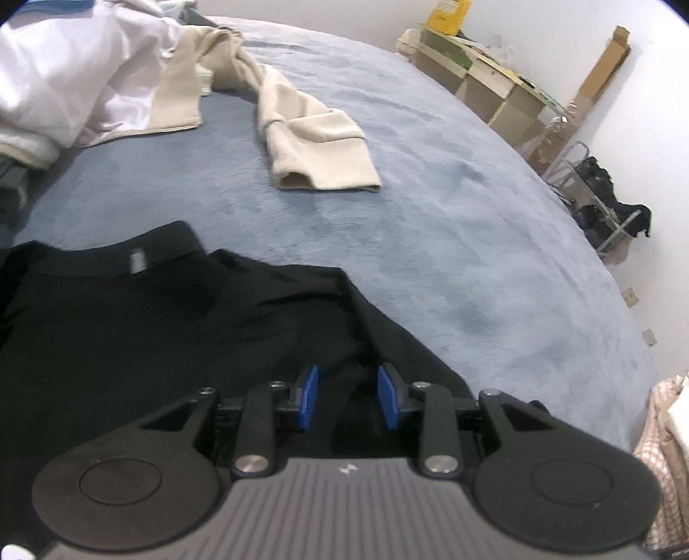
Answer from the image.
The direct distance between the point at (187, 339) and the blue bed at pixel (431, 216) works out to 26 cm.
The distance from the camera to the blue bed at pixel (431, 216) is 32 cm.
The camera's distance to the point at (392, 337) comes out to 18 cm.
